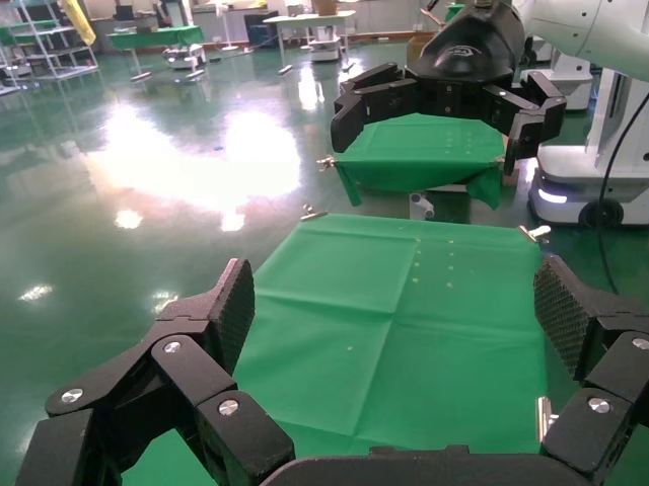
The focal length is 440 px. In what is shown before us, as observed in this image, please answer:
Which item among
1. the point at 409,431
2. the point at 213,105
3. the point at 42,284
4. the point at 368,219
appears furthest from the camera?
the point at 213,105

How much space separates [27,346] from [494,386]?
185.0 centimetres

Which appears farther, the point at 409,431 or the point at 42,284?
the point at 42,284

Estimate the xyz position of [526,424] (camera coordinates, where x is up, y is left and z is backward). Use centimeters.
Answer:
(-25.4, -28.1, -58.5)

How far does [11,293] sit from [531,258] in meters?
2.23

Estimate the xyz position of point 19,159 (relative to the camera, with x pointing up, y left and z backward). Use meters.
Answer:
(0.631, 2.289, -3.538)

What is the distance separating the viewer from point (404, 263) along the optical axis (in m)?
0.92

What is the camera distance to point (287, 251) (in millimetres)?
972

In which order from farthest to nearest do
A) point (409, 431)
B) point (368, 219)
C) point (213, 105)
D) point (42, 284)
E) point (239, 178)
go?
point (213, 105) → point (239, 178) → point (42, 284) → point (368, 219) → point (409, 431)

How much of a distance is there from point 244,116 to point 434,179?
3118 mm

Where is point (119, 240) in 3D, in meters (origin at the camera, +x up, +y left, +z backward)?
(0.013, 1.097, -2.475)

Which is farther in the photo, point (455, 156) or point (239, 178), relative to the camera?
point (239, 178)

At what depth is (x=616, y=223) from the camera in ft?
6.47

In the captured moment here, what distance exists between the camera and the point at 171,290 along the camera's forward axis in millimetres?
2072

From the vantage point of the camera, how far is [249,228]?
8.208 feet

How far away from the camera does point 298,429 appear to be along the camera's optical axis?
60.8 cm

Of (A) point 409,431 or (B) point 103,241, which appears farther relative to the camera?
(B) point 103,241

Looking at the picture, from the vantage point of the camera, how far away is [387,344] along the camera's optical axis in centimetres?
73.0

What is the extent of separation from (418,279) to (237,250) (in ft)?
5.16

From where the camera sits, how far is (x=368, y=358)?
0.71 metres

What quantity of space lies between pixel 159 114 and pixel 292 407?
13.858 feet

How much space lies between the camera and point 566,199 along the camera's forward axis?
1998mm

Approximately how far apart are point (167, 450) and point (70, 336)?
150.3cm
